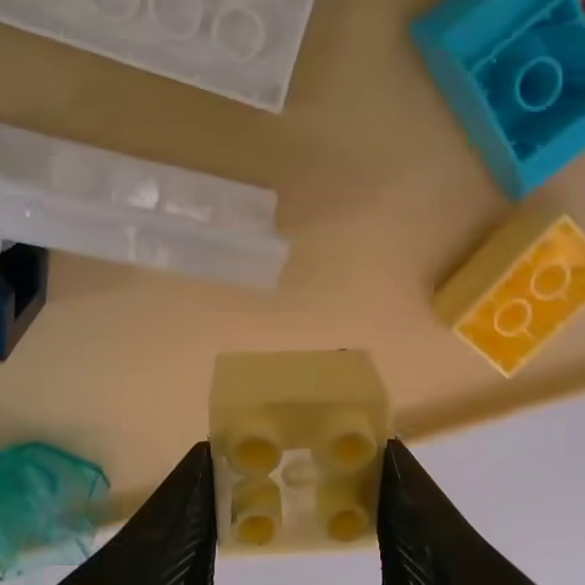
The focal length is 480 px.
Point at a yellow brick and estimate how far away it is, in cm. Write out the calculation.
Location: (534, 294)
Edges: (466, 340), (579, 229)
Span in the image = sqrt((579 - 466)^2 + (340 - 229)^2) = 158 px
True span: about 4.8 cm
Distance = focal length * true span / span in the image = 480 * 4.8 / 158 = 14.6 cm
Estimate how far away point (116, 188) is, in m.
0.138
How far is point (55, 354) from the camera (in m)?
0.161
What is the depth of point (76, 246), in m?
0.115
